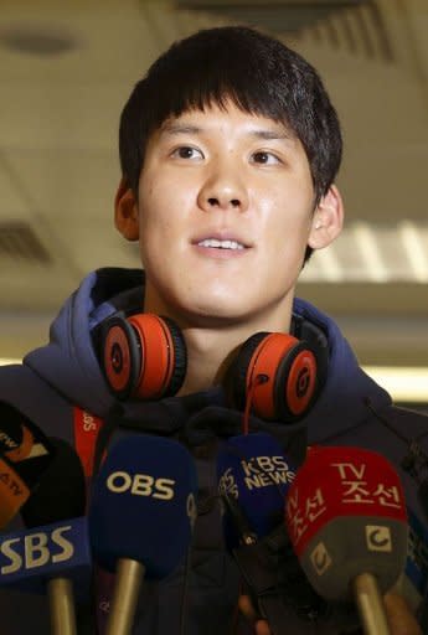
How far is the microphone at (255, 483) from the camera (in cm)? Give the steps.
Opposite edges: (256, 433), (256, 537)
Real size parallel to the image plane ≈ 7.4 cm
Size in the image = 537 - 433 = 104 px
Focal length ≈ 2750 px
Depth = focal length × real size / size in the image = 2750 × 7.4 / 104 = 195.7 cm
